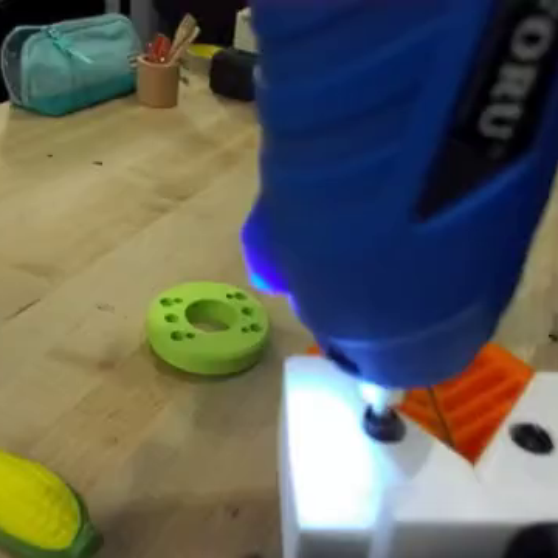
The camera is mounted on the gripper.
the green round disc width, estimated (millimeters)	85
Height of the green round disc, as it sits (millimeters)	21
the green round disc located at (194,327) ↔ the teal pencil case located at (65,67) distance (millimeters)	475
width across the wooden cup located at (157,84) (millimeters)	57
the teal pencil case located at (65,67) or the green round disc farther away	teal pencil case
